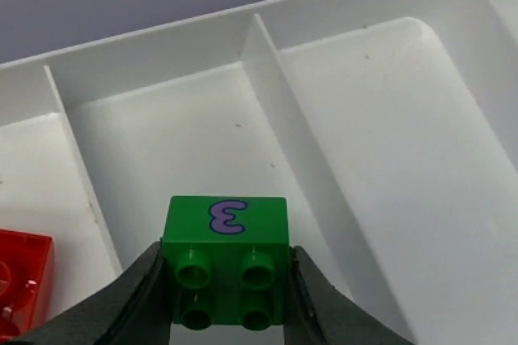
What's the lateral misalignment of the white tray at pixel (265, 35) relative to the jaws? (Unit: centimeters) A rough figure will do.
right: 1

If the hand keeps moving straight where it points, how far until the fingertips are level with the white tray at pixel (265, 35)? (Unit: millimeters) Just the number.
90

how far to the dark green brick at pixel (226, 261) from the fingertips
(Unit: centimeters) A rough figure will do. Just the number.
2

